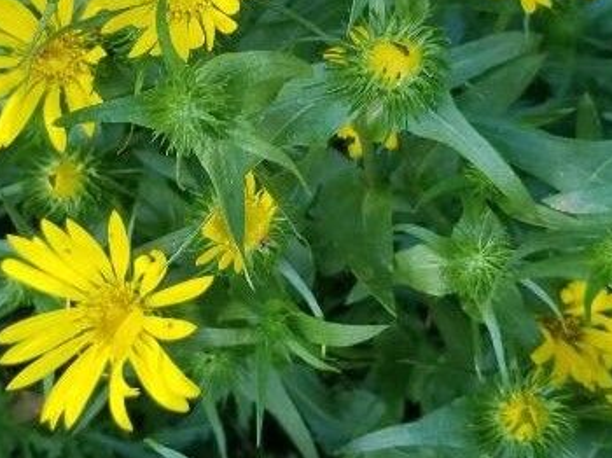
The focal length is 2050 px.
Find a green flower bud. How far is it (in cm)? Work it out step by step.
Location: (389, 70)
Opposite edges: (331, 72), (443, 69)
Size in pixels = sqrt((443 - 331)^2 + (72 - 69)^2) = 112 px
Physical size: about 2.3 cm
Distance = focal length * physical size / size in pixels = 2050 * 2.3 / 112 = 42.1 cm
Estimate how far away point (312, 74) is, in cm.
43.7
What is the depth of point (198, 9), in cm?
45.9
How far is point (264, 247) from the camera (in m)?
0.461
